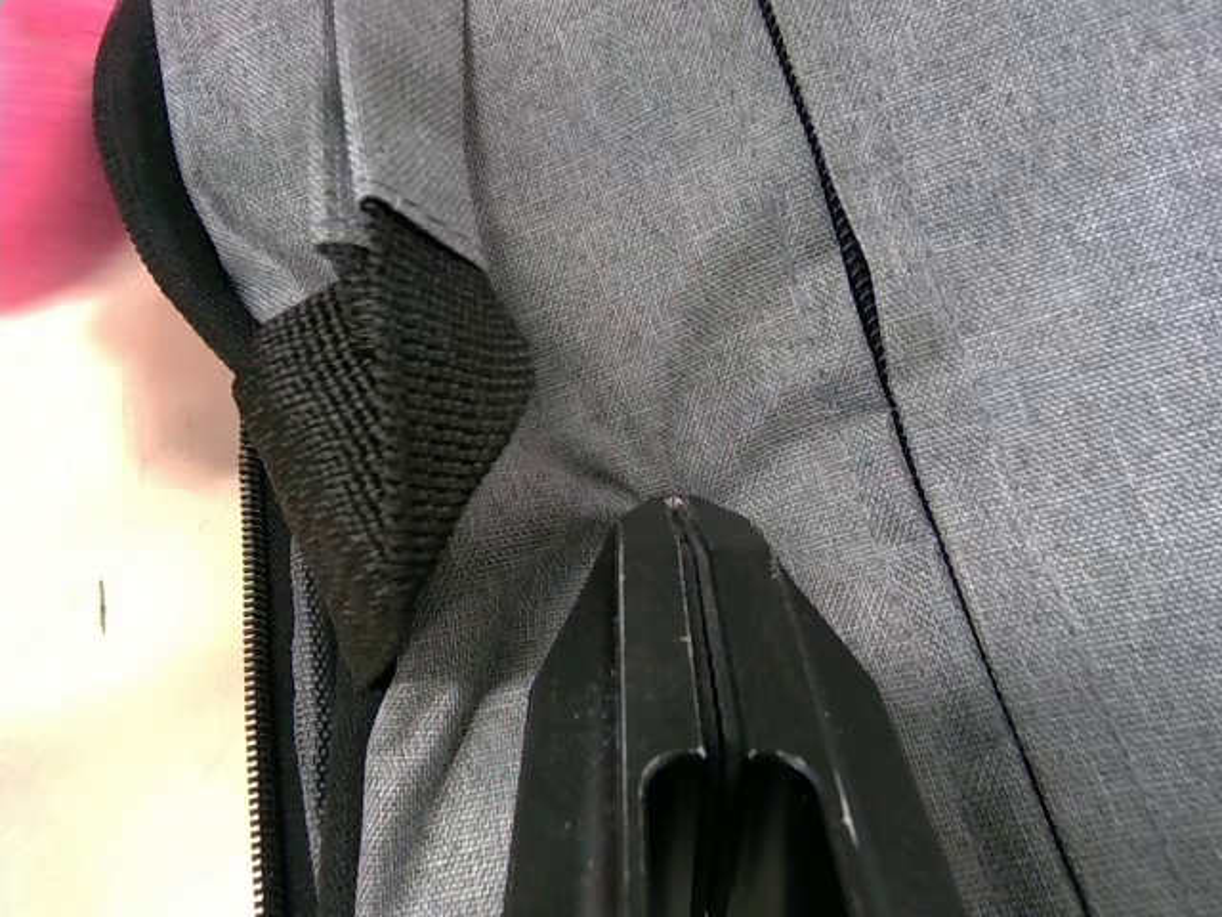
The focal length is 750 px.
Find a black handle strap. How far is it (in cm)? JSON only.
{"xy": [384, 384], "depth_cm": 7.0}
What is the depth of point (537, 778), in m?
0.058
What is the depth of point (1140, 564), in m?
0.081
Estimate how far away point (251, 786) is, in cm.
9.4
